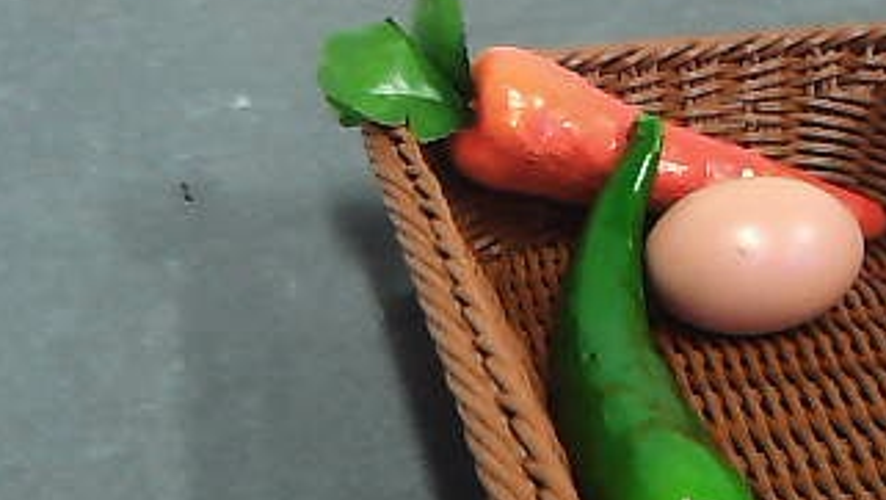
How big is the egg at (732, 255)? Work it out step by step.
True size ≈ 5.8 cm
Edge pixels: (647, 255), (862, 255)
Size in the image = 862 - 647 = 215 px
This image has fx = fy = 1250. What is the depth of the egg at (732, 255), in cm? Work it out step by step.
Depth = focal length · true size / size in the image = 1250 · 5.8 / 215 = 33.7 cm
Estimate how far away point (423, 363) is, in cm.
38.1
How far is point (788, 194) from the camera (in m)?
0.349
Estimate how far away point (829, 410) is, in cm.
33.5
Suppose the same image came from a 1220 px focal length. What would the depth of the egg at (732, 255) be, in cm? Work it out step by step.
Depth = focal length · true size / size in the image = 1220 · 5.8 / 215 = 32.9 cm
